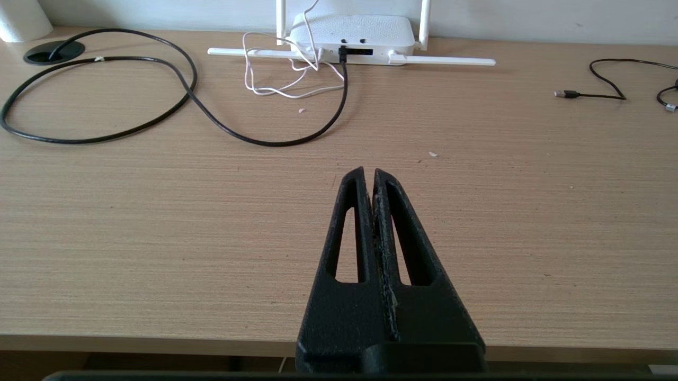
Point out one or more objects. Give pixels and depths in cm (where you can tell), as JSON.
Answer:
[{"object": "round black grommet", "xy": [53, 52], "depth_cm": 54.4}, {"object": "ethernet cable", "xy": [297, 143]}, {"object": "desk", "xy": [476, 223], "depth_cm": 34.5}, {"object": "router", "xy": [351, 34], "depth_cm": 55.3}]

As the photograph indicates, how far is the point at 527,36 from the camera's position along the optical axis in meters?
0.619

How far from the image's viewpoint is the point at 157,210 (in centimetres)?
34.9

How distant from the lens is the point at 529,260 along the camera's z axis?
31.9cm

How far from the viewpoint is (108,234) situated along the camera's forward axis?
33.0 cm

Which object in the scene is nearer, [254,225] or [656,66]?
[254,225]

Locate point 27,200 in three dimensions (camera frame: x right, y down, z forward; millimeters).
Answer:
(-326, 5, 356)

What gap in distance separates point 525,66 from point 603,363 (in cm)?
46.5

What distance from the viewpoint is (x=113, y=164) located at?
15.45 inches

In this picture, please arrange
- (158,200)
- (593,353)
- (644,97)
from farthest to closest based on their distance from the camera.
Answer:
(644,97)
(158,200)
(593,353)

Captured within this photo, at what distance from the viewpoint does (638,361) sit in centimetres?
27.7

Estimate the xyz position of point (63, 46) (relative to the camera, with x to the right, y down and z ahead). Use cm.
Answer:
(-45.6, -25.2, 56.3)

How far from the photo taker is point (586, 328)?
0.913 ft

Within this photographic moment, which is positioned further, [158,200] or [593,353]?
[158,200]

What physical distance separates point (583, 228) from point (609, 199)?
66 mm

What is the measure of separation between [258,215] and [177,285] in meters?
0.098

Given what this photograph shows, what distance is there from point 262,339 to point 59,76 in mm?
524

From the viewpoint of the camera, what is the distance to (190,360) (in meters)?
0.283
